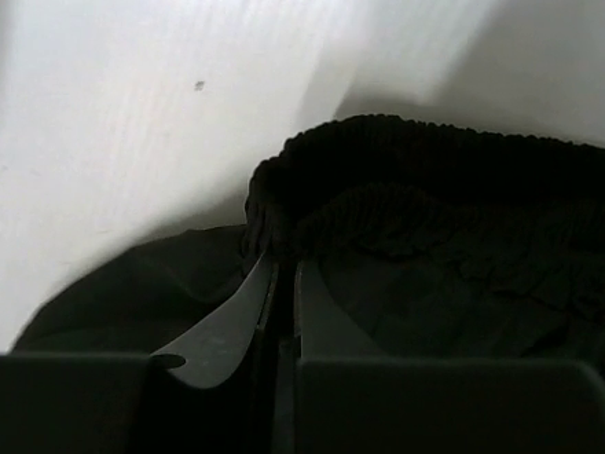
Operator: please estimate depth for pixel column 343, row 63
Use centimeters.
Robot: 16.3cm
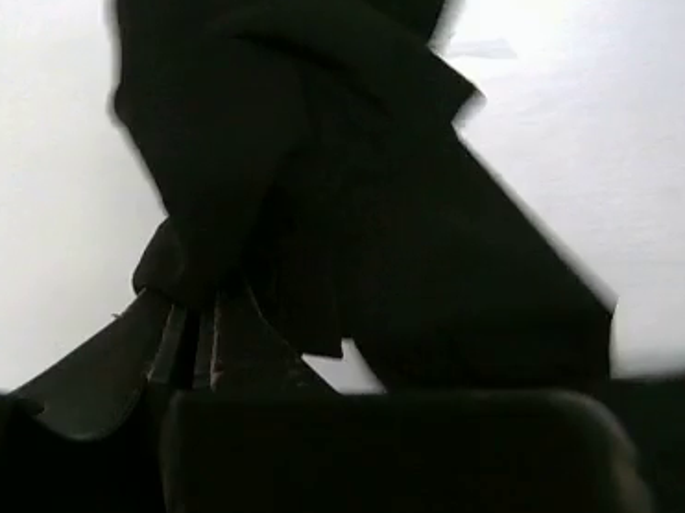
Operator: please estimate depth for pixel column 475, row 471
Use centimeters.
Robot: 3.4cm
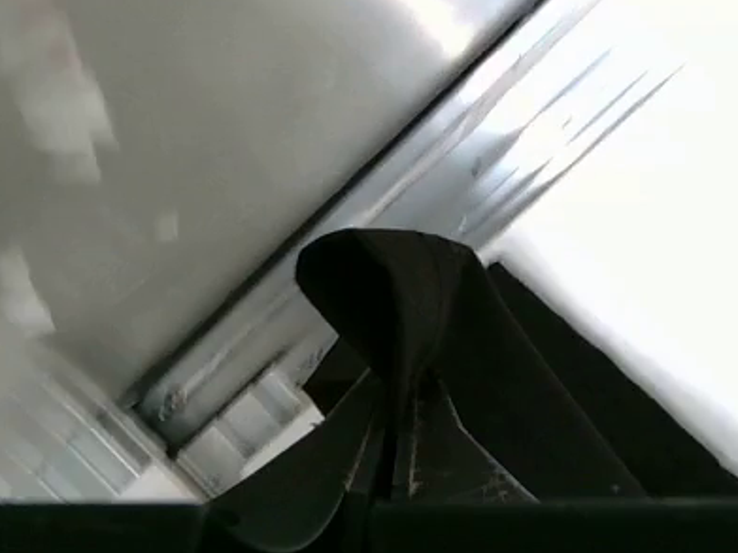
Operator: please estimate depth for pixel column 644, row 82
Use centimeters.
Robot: 32.3cm
